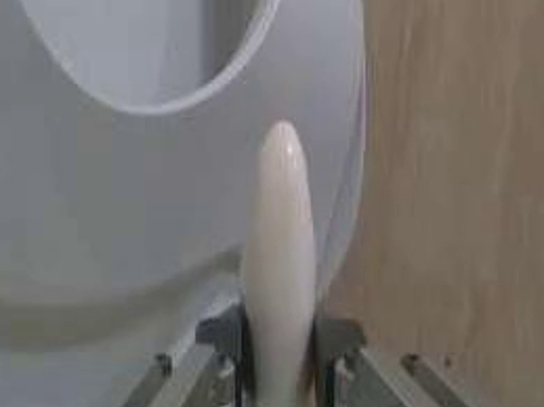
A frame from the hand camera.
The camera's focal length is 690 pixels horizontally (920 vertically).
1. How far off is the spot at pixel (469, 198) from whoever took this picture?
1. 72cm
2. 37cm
1
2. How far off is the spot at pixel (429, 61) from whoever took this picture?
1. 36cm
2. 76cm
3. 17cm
2
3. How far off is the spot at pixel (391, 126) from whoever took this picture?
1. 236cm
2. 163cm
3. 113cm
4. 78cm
4
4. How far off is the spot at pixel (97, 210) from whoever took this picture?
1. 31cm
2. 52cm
1
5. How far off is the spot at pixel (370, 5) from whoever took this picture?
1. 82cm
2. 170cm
1
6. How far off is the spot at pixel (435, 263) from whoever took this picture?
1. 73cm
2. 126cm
1
